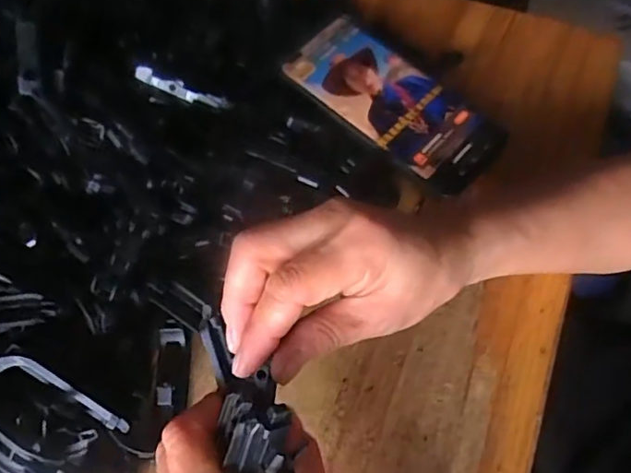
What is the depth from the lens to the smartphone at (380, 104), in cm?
40.7
